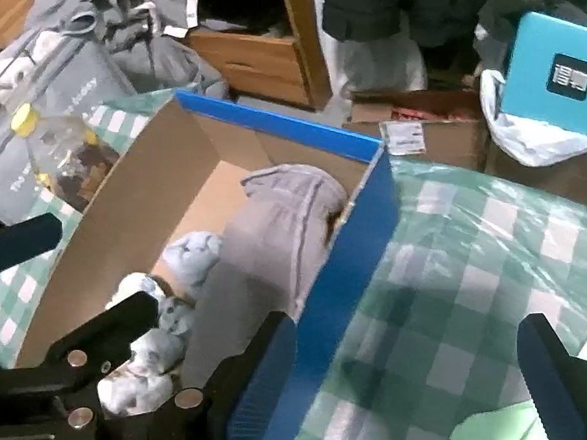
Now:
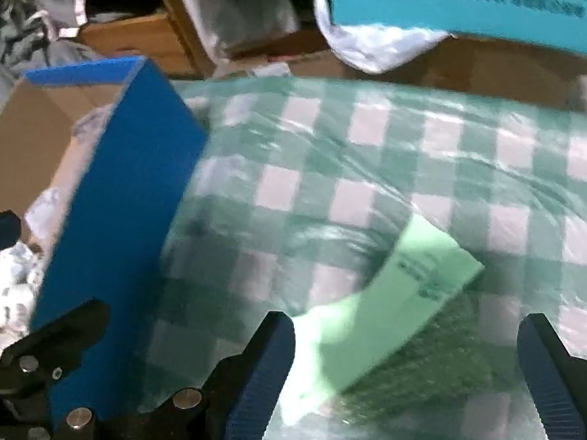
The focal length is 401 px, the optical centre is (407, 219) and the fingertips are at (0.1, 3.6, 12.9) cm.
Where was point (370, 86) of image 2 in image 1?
[562, 202]
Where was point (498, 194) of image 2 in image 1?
out of view
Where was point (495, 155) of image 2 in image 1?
out of view
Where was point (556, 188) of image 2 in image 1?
out of view
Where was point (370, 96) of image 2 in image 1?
[562, 212]
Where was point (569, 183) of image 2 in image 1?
out of view
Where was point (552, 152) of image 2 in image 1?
out of view
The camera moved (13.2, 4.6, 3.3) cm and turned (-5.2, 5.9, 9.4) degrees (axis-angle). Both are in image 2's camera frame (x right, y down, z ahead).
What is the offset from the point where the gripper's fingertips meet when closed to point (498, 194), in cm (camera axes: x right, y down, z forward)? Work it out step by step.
Same point in image 1: out of view, so can't triangulate
Depth ≈ 30.5 cm
Right of the camera ≈ 7.1 cm
Down from the camera ≈ -2.0 cm
From the fingertips = (right, down, depth) - fingertips = (7.1, -2.0, 30.5) - (0.1, 3.6, 12.9) = (7.0, -5.6, 17.6) cm
Between the fingers? no
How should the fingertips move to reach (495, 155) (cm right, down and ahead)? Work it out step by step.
Same point in image 1: out of view, so can't triangulate
Depth ≈ 31.2 cm
Right of the camera ≈ 7.0 cm
Down from the camera ≈ -5.1 cm
From the fingertips = (right, down, depth) - fingertips = (7.0, -5.1, 31.2) - (0.1, 3.6, 12.9) = (6.9, -8.7, 18.3) cm
Between the fingers? no
